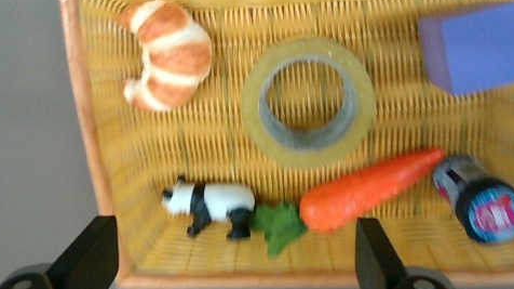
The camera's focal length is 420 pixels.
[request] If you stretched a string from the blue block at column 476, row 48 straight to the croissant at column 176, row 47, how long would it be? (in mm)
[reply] 235
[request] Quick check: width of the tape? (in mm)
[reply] 109
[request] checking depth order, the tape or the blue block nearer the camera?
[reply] blue block
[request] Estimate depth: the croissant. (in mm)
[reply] 347
